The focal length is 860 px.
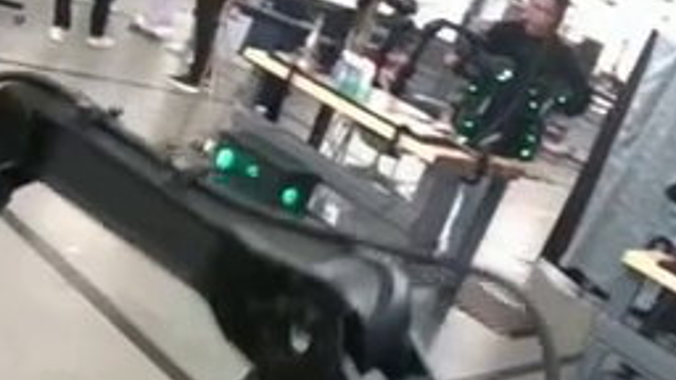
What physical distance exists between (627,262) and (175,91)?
342.8 centimetres

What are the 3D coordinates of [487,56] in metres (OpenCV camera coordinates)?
(0.668, -0.583, 3.849)

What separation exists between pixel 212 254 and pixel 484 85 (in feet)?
11.698

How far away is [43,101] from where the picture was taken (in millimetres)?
442

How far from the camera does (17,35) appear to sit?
584.2cm

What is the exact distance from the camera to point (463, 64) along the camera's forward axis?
12.733 ft

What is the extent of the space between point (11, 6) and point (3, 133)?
6552 millimetres

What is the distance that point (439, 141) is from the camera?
11.958ft

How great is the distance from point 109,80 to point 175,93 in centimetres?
41.0

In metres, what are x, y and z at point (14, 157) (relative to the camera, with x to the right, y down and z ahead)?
(-0.164, -0.016, 0.452)

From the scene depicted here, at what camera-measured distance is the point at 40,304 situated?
2926 mm

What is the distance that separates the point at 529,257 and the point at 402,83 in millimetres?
1956

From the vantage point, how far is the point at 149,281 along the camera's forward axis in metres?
3.393

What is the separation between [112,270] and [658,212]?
3.244m

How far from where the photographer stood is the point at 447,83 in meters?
3.884

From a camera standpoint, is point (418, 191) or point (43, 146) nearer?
point (43, 146)

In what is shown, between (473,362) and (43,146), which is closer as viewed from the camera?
(43,146)

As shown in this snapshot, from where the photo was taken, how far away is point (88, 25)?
6.180 metres

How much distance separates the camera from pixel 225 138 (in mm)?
4062

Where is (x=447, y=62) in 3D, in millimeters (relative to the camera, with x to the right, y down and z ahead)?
(496, -563, 3884)

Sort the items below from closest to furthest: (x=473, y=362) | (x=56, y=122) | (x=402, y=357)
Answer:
1. (x=402, y=357)
2. (x=56, y=122)
3. (x=473, y=362)

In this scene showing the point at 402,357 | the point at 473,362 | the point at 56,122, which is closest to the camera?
the point at 402,357

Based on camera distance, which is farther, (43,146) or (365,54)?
(365,54)
